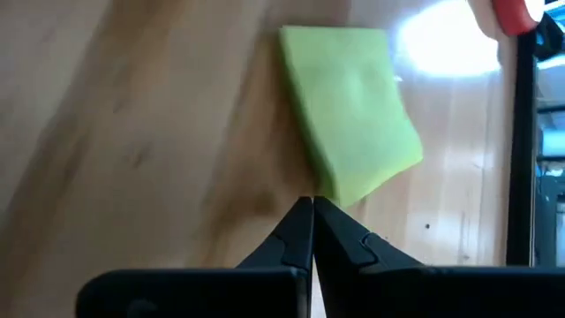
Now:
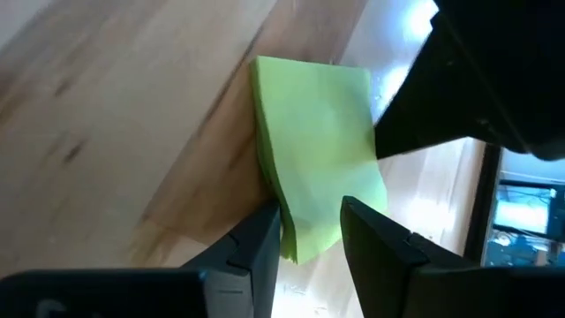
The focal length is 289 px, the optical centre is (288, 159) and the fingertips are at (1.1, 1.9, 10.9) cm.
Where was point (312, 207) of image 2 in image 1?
[348, 163]
